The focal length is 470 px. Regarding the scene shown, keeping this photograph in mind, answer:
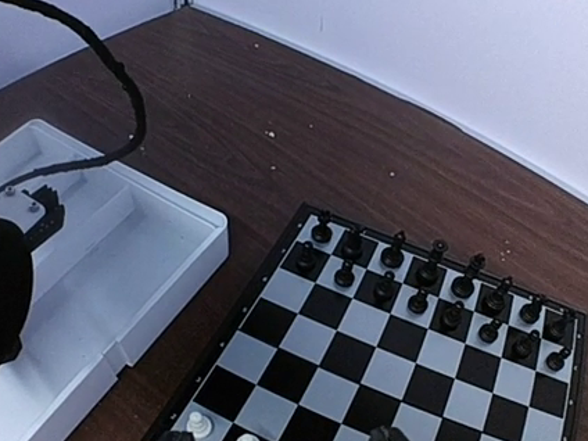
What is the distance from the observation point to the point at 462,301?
36.0cm

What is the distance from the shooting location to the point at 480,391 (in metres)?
0.31

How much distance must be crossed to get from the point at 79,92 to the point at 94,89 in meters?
0.02

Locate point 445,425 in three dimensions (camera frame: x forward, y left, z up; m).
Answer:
(0.291, -0.104, -0.140)

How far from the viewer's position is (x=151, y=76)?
1.920 feet

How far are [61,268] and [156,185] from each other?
0.11 metres

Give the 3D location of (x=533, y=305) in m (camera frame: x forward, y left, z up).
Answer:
(0.345, -0.194, -0.070)

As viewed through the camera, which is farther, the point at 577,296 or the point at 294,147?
the point at 294,147

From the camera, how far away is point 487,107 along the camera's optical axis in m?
0.54

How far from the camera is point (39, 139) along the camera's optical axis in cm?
44.6

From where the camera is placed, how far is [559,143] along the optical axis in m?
0.49

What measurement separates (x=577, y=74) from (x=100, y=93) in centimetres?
57.2

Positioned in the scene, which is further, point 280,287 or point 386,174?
point 386,174

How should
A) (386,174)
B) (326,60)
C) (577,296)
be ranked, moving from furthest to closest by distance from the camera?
(326,60) > (386,174) > (577,296)

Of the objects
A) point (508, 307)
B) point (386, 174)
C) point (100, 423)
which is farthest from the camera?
point (386, 174)

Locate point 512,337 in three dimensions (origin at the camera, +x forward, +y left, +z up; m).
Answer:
(0.339, -0.173, -0.093)

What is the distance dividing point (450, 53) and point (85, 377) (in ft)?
1.69

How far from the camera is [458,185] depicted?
478mm

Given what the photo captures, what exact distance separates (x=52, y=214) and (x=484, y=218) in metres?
0.39

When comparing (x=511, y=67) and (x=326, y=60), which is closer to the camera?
(x=511, y=67)

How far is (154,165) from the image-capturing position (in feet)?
1.54

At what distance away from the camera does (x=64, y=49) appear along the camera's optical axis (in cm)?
64.3

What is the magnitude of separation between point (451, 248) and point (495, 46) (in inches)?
9.89
